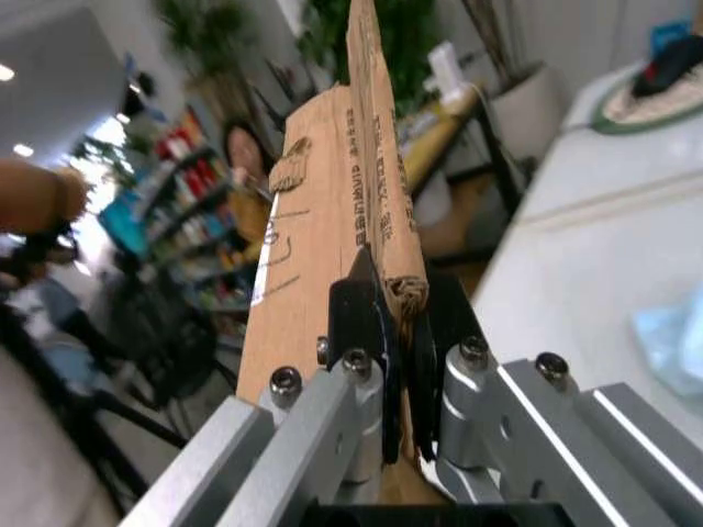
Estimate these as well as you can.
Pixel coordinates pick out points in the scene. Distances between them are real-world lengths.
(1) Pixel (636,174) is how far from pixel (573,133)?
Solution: 183 millimetres
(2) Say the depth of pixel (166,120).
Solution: 4072 millimetres
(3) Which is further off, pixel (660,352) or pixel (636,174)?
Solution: pixel (636,174)
